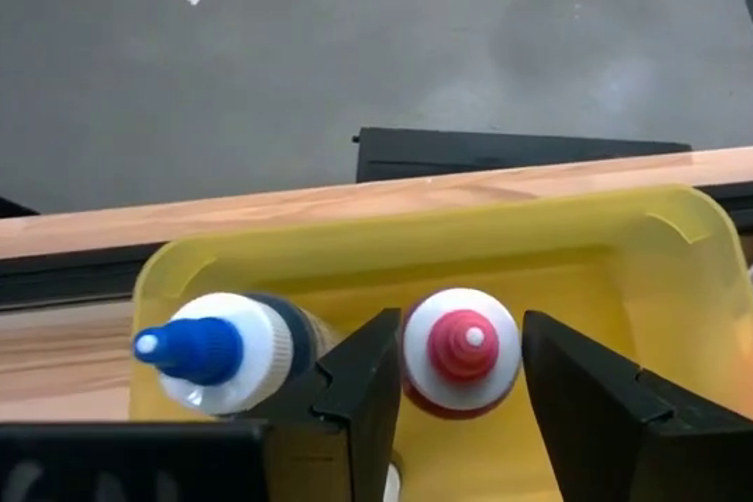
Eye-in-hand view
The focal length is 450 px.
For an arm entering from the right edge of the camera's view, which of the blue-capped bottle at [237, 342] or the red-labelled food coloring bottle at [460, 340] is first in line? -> the red-labelled food coloring bottle
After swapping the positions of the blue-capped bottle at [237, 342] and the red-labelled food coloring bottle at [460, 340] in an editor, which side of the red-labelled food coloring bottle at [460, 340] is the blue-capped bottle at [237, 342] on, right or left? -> right
